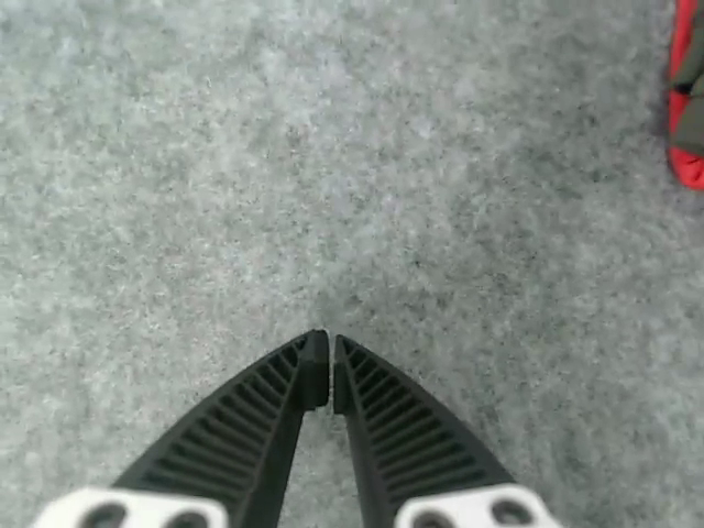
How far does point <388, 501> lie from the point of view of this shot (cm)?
around 7.9 centimeters
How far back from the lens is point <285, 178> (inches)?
around 5.6 inches
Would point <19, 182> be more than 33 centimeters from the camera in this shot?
no
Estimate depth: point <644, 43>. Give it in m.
around 0.143 meters
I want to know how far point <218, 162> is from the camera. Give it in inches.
around 5.7 inches
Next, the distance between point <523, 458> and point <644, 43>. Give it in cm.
around 12.1 centimeters
